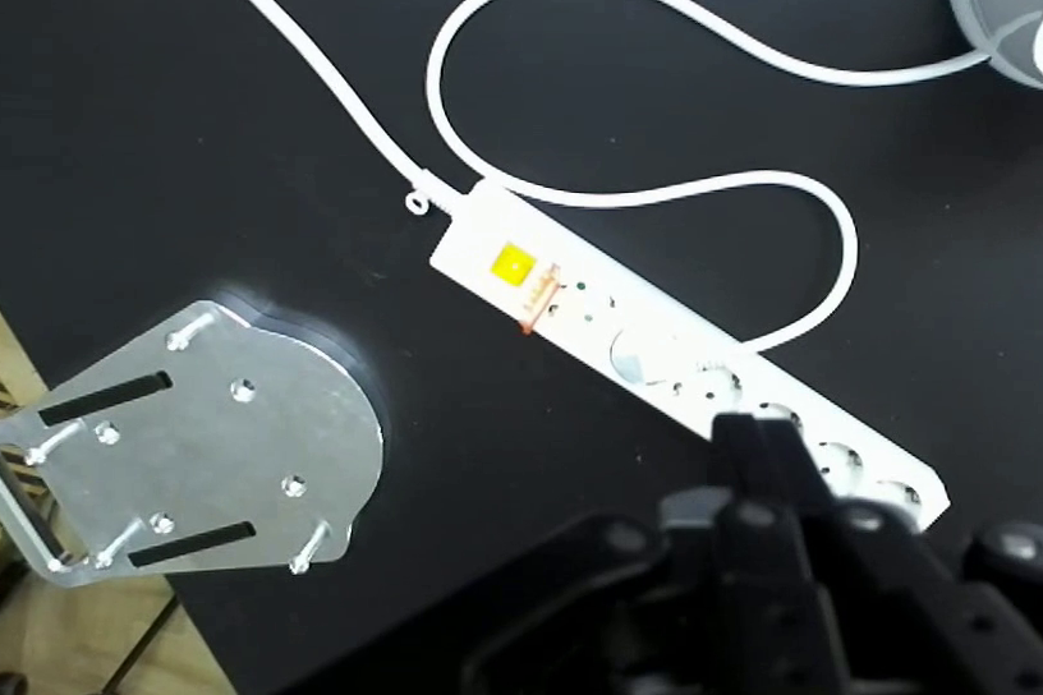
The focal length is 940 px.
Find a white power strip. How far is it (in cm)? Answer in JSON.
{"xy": [559, 285], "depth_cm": 51.2}
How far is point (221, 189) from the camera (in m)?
0.540
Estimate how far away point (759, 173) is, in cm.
50.5
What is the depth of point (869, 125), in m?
0.491
